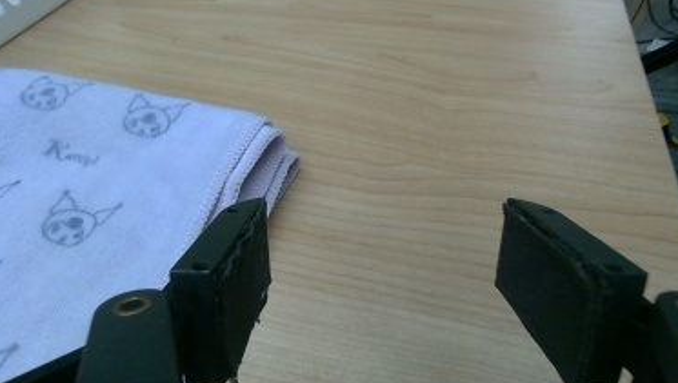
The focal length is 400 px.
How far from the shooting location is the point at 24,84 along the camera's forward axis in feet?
0.64

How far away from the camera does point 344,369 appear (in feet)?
0.45

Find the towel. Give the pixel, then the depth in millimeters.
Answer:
(75, 191), 169 millimeters

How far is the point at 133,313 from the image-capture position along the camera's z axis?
6.4 cm

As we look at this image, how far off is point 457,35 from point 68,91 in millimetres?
234

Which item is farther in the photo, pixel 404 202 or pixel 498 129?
pixel 498 129

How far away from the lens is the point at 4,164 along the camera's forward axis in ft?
0.59

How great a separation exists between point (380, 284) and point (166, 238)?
0.09 metres

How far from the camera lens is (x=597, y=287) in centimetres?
6.5

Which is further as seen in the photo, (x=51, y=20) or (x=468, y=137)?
(x=51, y=20)

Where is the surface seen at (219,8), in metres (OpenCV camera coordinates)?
(-0.095, -0.146, 0.318)

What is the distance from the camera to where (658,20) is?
49.72 inches

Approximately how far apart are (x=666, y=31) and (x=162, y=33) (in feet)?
5.21

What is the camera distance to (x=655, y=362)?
0.06m

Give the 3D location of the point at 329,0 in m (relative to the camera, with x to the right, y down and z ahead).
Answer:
(-0.007, -0.151, 0.315)

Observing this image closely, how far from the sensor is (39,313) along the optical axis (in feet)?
0.45

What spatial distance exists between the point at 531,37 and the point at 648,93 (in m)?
0.08

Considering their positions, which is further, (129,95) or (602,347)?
(129,95)
